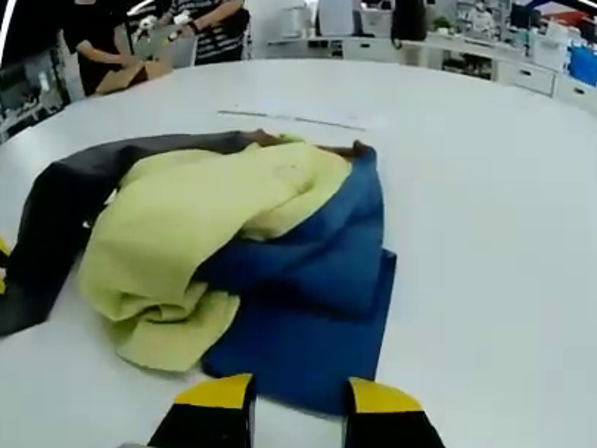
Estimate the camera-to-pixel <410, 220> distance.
22.7 cm
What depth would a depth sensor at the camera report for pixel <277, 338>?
15.1 cm
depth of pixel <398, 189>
26.4 cm
